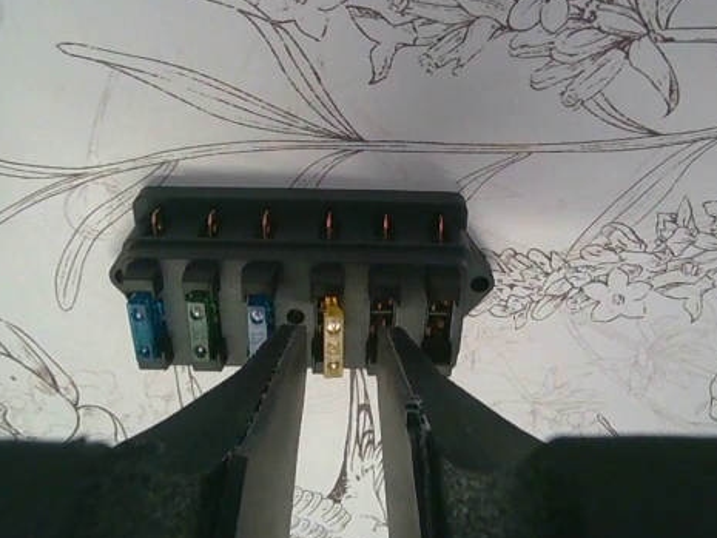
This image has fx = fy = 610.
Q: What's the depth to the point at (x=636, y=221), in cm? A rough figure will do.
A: 18 cm
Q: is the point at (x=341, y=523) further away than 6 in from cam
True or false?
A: true
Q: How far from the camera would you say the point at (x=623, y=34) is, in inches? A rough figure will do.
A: 6 in
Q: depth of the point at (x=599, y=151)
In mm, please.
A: 170 mm
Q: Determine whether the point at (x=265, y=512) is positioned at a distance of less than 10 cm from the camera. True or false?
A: true
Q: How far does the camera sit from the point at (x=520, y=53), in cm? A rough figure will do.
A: 16 cm
